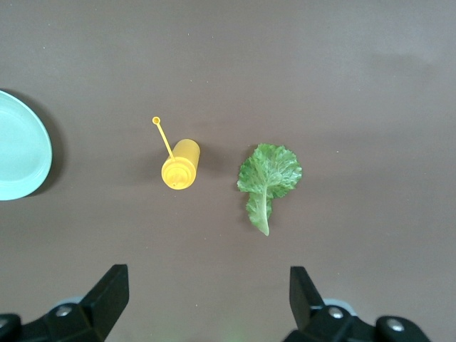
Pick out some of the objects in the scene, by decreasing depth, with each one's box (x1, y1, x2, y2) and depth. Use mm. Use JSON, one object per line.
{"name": "green lettuce leaf", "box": [237, 144, 302, 236], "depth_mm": 513}
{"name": "turquoise plate", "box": [0, 91, 52, 200], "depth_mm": 489}
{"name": "yellow cup with straw", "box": [152, 117, 200, 190], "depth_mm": 365}

